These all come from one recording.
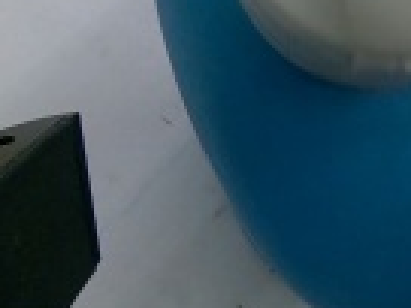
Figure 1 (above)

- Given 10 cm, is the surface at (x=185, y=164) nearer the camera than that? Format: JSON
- {"answer": false}
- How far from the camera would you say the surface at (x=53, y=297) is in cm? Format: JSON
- {"answer_cm": 9.3}
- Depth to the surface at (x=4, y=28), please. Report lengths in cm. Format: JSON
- {"answer_cm": 26.4}
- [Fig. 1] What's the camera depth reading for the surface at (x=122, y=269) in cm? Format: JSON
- {"answer_cm": 24.7}
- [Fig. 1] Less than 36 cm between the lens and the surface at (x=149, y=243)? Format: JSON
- {"answer": true}
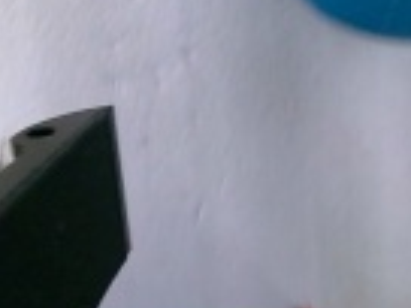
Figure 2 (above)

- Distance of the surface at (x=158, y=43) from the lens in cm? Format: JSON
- {"answer_cm": 25.9}
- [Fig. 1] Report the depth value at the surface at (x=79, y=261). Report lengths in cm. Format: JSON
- {"answer_cm": 10.0}
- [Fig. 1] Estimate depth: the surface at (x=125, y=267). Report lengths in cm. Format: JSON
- {"answer_cm": 24.8}
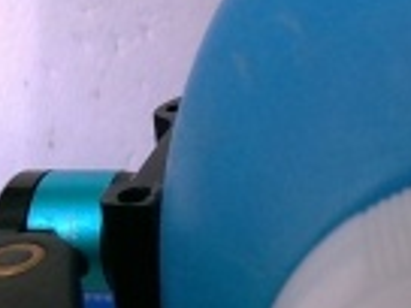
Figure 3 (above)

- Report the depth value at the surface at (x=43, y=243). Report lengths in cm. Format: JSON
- {"answer_cm": 9.7}
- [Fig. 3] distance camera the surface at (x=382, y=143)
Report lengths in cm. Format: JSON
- {"answer_cm": 7.5}
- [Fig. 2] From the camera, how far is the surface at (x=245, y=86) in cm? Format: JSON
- {"answer_cm": 25.8}
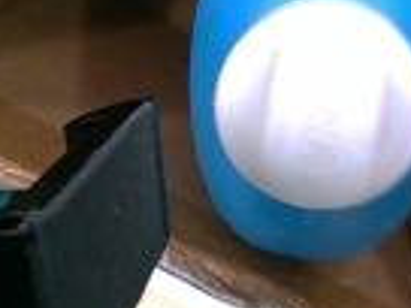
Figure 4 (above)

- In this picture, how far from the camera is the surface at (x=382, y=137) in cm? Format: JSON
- {"answer_cm": 11.1}
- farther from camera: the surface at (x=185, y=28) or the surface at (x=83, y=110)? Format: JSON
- {"answer": "surface at (x=185, y=28)"}
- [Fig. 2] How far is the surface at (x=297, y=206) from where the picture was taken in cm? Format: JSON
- {"answer_cm": 26.6}
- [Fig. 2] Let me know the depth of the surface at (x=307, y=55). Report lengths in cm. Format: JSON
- {"answer_cm": 25.1}
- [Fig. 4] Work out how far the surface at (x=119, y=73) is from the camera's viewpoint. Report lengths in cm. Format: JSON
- {"answer_cm": 21.7}
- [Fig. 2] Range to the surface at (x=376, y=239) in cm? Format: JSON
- {"answer_cm": 26.5}
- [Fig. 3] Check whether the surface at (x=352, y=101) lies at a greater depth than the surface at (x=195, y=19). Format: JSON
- {"answer": false}
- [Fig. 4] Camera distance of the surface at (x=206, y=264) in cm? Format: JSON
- {"answer_cm": 15.4}
